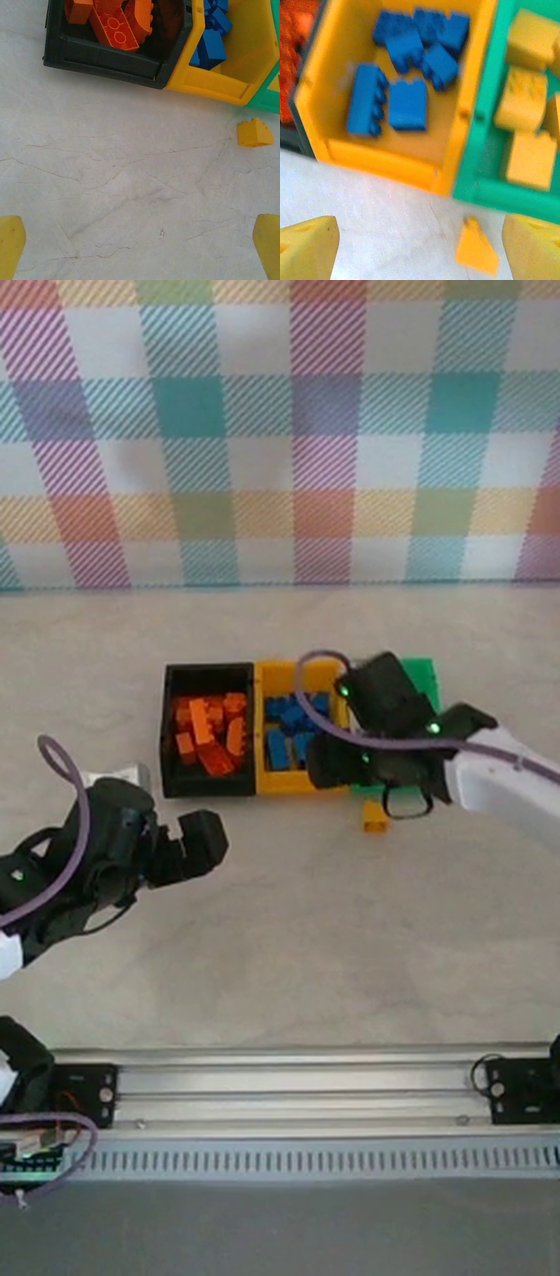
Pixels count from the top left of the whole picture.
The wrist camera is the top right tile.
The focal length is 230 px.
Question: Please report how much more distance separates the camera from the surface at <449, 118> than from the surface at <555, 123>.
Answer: It's 1.6 in deeper.

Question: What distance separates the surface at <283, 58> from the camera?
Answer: Approximately 8.4 in.

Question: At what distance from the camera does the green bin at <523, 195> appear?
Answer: Approximately 6.4 in.

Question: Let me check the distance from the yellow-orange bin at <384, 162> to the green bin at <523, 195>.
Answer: My estimate is 4.2 in.

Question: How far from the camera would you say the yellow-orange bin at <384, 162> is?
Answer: I'd say 7.2 in.

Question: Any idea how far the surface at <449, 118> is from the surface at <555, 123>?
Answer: Roughly 3.5 in.

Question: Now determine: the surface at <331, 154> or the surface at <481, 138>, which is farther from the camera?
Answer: That would be the surface at <331, 154>.

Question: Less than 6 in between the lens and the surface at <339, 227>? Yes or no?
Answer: no

